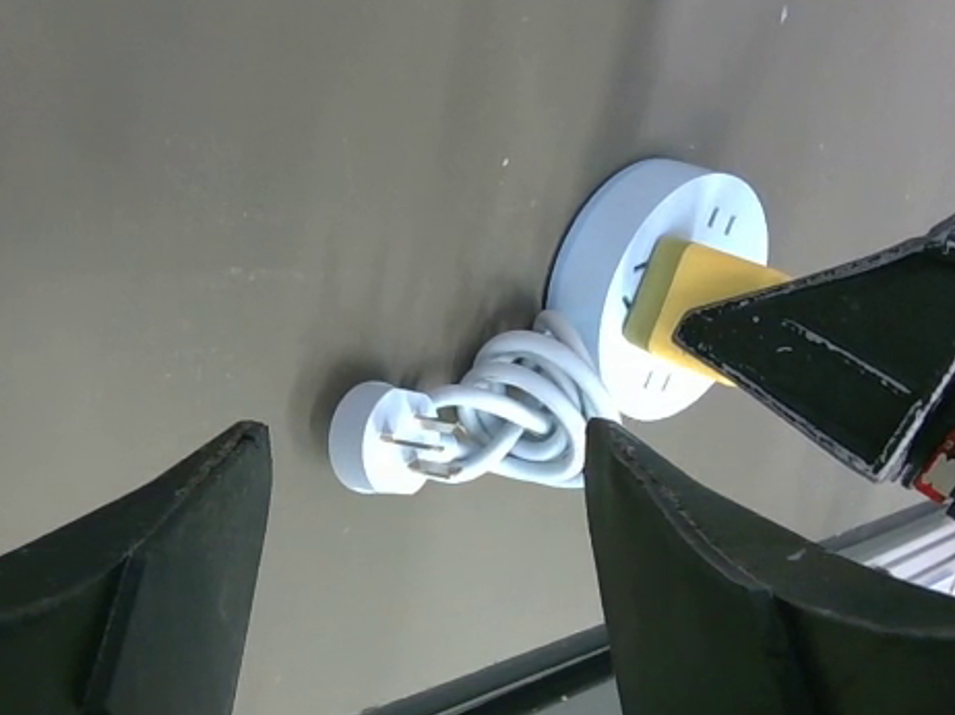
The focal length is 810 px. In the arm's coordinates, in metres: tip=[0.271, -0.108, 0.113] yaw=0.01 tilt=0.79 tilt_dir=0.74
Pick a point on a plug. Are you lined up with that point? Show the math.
Plug: pixel (389, 443)
Spot straight below the gripper: (211, 301)
Error right in the picture ≈ 0.044 m
Error up in the picture ≈ -0.050 m
Picture right, in the arm's axes = (cos(yaw), sin(yaw)) = (cos(0.01), sin(0.01)) = (1.000, 0.010)
Picture up, in the arm's axes = (-sin(yaw), cos(yaw)) = (-0.010, 1.000)
Move = error right × picture right + error up × picture up = 0.044 × (1.000, 0.010) + (-0.050) × (-0.010, 1.000) = (0.044, -0.050) m
New position = tip + move = (0.271, -0.108) + (0.044, -0.050) = (0.315, -0.158) m
Distance to move = √(0.044² + (-0.050)²) = 0.067 m
Lined up (within 0.02 m)? 0.067 ≥ 0.02, so no
